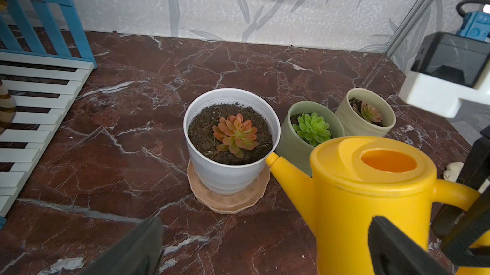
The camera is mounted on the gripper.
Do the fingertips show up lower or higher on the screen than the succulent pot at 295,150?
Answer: The fingertips are lower in the photo.
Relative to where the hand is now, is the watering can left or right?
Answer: Looks like right.
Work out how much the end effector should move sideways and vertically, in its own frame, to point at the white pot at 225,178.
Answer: The sideways and vertical offset from the gripper's axis to the white pot at 225,178 is 4.7 centimeters to the left and 10.7 centimeters down.
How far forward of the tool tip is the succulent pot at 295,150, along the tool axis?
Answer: 21.9 centimeters.
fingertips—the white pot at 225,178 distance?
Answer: The gap is 18.1 centimeters.
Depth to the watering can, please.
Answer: Looks like 15.6 centimeters.
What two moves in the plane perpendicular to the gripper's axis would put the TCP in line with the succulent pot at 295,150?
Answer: The gripper should go 5.3 centimeters to the right and 12.7 centimeters down.
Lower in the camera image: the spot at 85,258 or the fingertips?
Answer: In the camera image, the spot at 85,258 appears lower than the fingertips.
